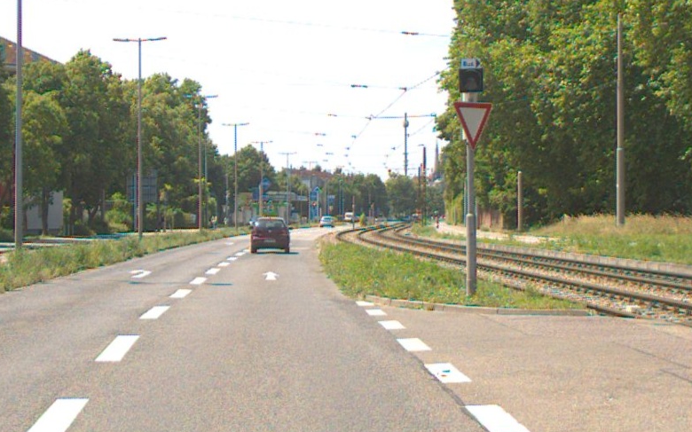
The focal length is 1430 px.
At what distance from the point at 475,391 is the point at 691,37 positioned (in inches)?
2175

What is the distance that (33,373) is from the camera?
45.9 ft

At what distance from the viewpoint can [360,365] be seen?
47.9ft

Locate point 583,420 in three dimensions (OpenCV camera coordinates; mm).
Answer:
(1694, 1390, 10371)

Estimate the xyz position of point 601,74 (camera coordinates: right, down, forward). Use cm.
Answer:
(1368, -723, 7736)

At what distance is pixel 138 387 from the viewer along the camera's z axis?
41.9ft

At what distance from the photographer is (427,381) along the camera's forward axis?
514 inches

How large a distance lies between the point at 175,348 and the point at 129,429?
652 cm

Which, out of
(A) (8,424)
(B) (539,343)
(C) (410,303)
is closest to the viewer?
(A) (8,424)

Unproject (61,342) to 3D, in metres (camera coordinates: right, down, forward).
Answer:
(-3.50, 1.48, 17.51)

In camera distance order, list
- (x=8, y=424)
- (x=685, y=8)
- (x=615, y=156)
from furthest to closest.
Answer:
1. (x=615, y=156)
2. (x=685, y=8)
3. (x=8, y=424)

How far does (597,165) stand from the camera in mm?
79580

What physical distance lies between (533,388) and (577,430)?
90.5 inches

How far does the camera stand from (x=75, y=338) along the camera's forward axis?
60.2 ft

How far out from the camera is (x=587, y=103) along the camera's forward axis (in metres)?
79.1

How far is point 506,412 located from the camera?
10.8m

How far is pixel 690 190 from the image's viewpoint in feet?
251

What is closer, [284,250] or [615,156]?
[284,250]

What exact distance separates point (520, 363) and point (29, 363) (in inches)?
202

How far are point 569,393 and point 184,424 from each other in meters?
3.29

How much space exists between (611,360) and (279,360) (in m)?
3.47

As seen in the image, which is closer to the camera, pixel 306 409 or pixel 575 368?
pixel 306 409

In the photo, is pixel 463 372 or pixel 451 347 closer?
pixel 463 372
